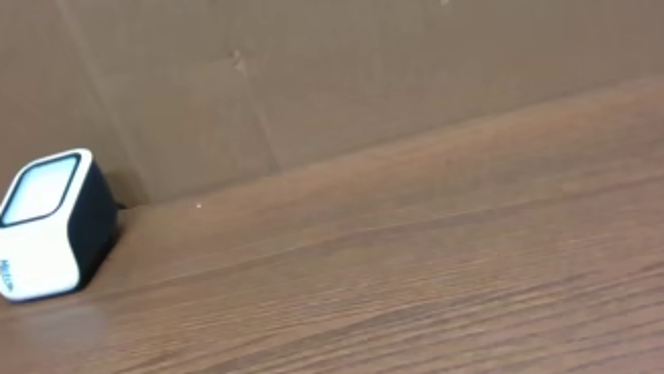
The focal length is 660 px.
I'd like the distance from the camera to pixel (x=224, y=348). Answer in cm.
43.1

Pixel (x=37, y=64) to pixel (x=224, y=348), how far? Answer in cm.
37.7

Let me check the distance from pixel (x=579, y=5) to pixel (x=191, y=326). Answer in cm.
41.1

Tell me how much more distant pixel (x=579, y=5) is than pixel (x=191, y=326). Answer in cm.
9.8

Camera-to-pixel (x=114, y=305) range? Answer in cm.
52.6

